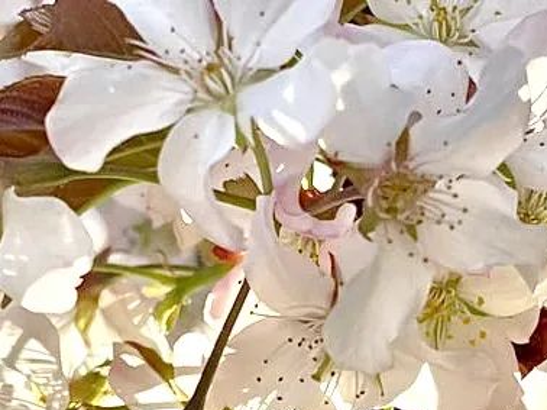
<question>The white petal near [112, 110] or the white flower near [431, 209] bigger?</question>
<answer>the white flower</answer>
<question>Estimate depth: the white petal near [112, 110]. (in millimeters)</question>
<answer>224 mm</answer>
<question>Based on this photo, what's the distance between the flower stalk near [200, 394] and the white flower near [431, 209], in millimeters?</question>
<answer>37 mm</answer>
